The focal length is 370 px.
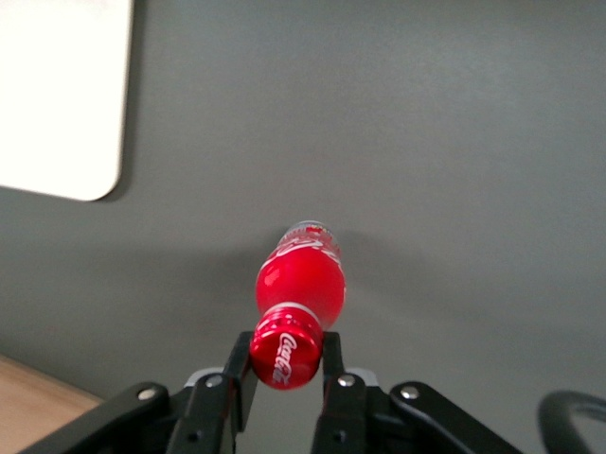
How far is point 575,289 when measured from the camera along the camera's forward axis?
36.3 cm

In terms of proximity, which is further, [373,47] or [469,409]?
[469,409]

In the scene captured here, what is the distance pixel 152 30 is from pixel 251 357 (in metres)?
0.338

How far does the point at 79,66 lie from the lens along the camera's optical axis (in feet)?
1.153

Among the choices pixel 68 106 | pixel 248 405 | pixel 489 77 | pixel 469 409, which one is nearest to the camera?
pixel 248 405

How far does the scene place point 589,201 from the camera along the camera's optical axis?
349 mm

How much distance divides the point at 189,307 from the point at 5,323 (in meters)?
0.212

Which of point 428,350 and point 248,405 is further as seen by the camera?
point 428,350

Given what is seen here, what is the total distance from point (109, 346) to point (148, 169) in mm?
201

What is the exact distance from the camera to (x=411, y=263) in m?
0.367

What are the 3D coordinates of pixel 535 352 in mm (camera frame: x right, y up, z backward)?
(237, -130, -376)

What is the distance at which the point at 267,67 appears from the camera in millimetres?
344

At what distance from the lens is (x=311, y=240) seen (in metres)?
0.243

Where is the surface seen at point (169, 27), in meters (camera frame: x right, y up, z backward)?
(-0.131, 0.190, -0.343)

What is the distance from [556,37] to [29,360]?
2.077 ft

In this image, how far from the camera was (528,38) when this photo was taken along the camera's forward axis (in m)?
0.329

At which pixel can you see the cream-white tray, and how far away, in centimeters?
(57, 105), 35.9 centimeters

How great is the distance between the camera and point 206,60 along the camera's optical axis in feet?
1.134
